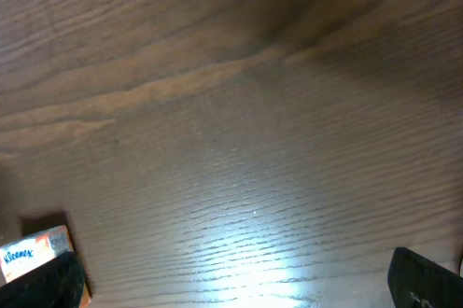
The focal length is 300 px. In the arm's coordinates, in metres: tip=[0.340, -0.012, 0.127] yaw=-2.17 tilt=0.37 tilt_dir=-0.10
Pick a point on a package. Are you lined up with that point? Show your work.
Package: at (29, 252)
Going straight down, the gripper lands at: (264, 195)
Offset right in the picture ≈ -0.186 m
Offset up in the picture ≈ -0.051 m
Picture right, in the arm's axes = (cos(yaw), sin(yaw)) = (cos(-2.17), sin(-2.17)) = (-0.564, -0.826)
Picture up, in the arm's axes = (-sin(yaw), cos(yaw)) = (0.826, -0.564)
Move = offset right · picture right + offset up · picture up = -0.186 · (-0.564, -0.826) + (-0.051) · (0.826, -0.564) = (0.063, 0.182) m
New position = tip + move = (0.340, -0.012) + (0.063, 0.182) = (0.403, 0.170) m
Length of the move = √(0.063² + 0.182²) = 0.193 m
Lined up (within 0.02 m)? 0.193 ≥ 0.02, so no
